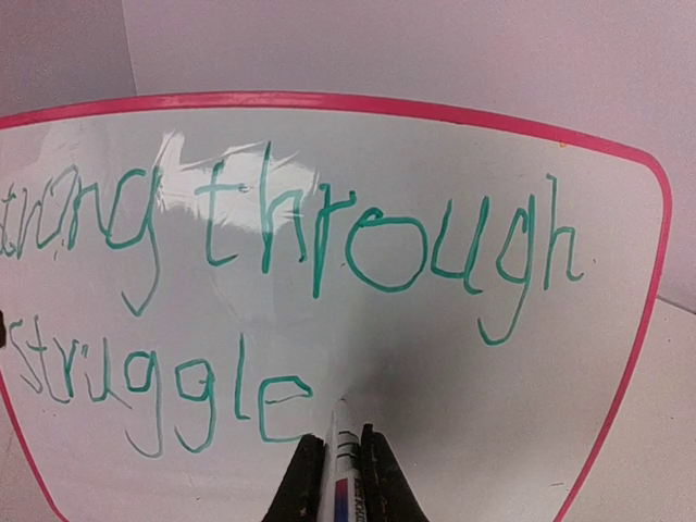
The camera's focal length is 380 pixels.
(1) Which way is the whiteboard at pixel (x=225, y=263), left or right of the gripper jaws? Format: JSON
Solution: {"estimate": "left"}
(2) How much more must the gripper move forward for its fingers to be level with the whiteboard? (in inches) Format: JSON
Solution: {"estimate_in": 2.4}
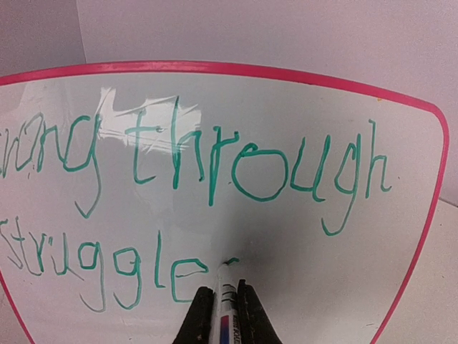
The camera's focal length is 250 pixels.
(3) Which way is the whiteboard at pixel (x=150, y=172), left or right of the gripper jaws? Format: JSON
Solution: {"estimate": "left"}
(4) How much more must the gripper move forward for its fingers to be level with the whiteboard? (in inches) Format: JSON
Solution: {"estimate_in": 2.0}
